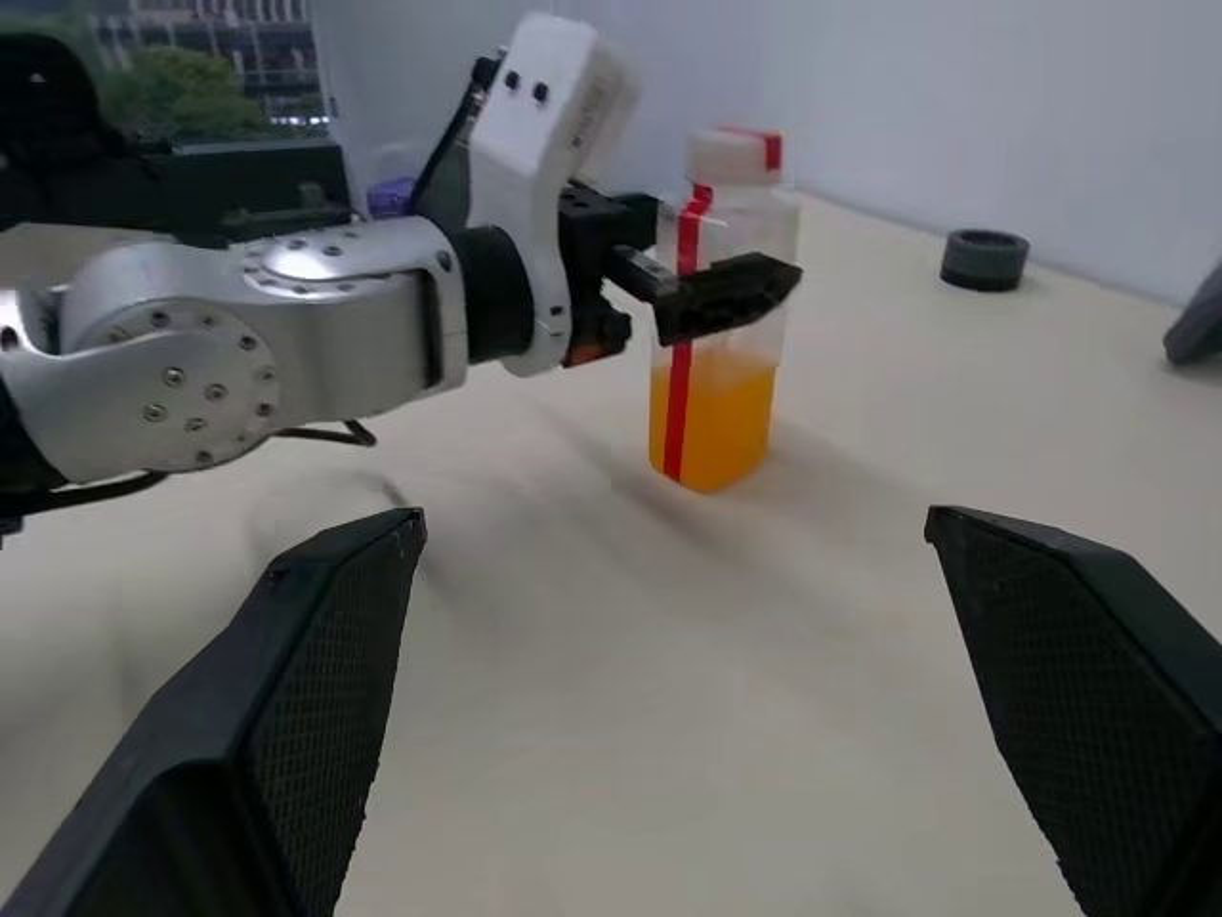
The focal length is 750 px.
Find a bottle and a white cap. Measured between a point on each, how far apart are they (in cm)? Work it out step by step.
Bottle: pixel (715, 383), depth ≈ 33.7 cm
White cap: pixel (722, 153), depth ≈ 29.7 cm
Offset across the image ≈ 8.8 cm
Depth offset = 33.7 - 29.7 = 4.0 cm
Total distance = sqrt(offset across the image^2 + depth offset^2) = sqrt(8.8^2 + 4.0^2) = 9.7 cm
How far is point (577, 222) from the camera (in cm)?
28.3
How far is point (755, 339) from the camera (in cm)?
33.9
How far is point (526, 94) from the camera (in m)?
0.249
